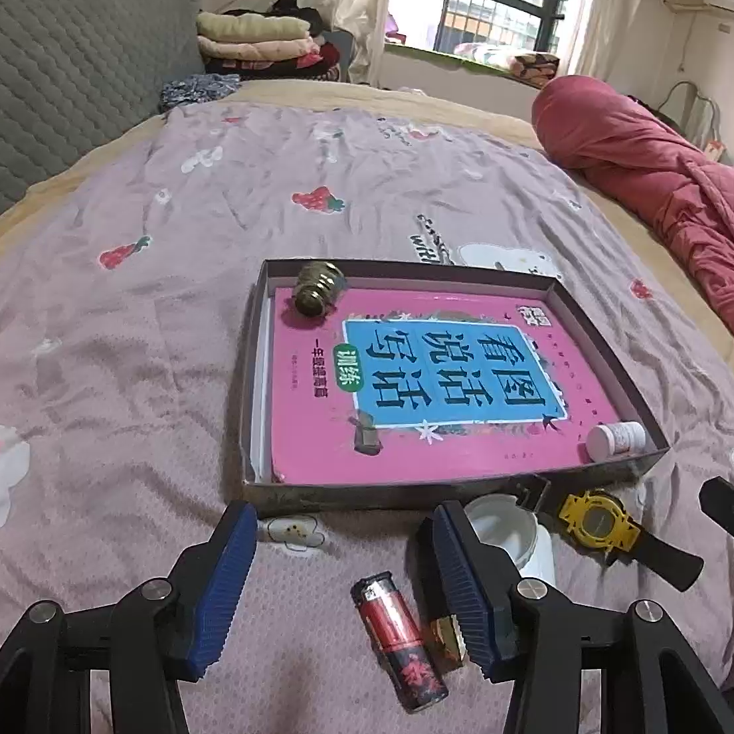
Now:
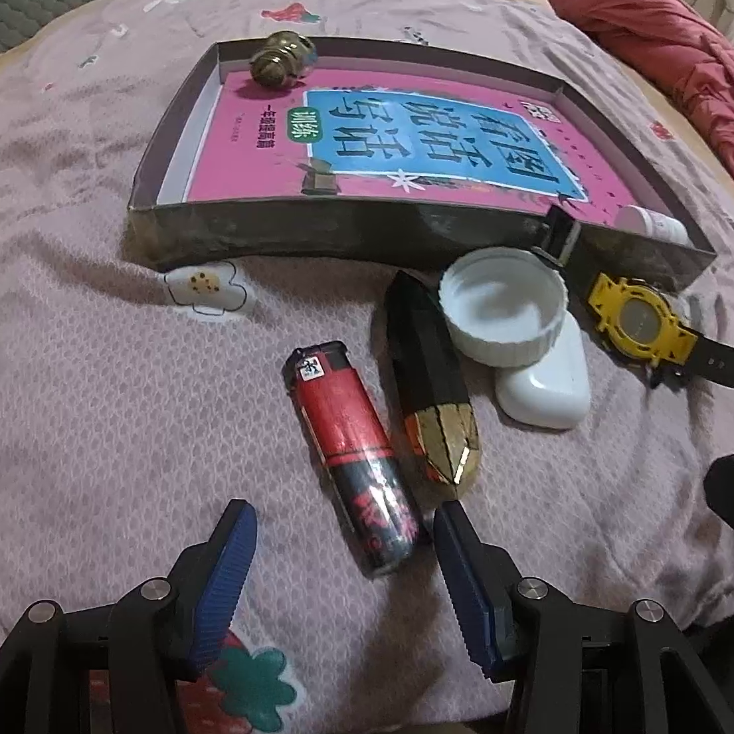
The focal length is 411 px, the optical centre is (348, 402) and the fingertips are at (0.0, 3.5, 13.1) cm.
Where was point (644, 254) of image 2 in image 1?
[606, 468]
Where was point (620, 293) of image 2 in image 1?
[583, 504]
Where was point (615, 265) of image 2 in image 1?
[583, 479]
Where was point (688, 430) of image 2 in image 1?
[636, 591]
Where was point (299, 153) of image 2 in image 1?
[348, 404]
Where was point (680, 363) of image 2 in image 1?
[627, 551]
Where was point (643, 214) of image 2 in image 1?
[607, 433]
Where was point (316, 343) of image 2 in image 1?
[372, 572]
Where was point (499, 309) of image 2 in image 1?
[494, 536]
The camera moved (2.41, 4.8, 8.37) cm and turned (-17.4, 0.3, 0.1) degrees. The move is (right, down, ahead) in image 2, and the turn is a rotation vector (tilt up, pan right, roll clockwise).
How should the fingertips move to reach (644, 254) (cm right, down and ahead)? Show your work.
In image 1: (606, 468)
Lens distortion: too large to triangulate
Depth ≈ 15.8 cm
Right of the camera ≈ 15.0 cm
Down from the camera ≈ -7.5 cm
Offset = (right, down, depth) − fingertips = (15.0, -7.5, 15.8) − (0.0, 3.5, 13.1) = (15.0, -11.0, 2.7) cm
Is that point where the fingertips would close? no
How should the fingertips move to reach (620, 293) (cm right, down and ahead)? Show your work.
In image 1: (583, 504)
Lens distortion: too large to triangulate
Depth ≈ 16.6 cm
Right of the camera ≈ 13.4 cm
Down from the camera ≈ -5.4 cm
Offset = (right, down, depth) − fingertips = (13.4, -5.4, 16.6) − (0.0, 3.5, 13.1) = (13.4, -8.9, 3.5) cm
Is that point where the fingertips would close? no
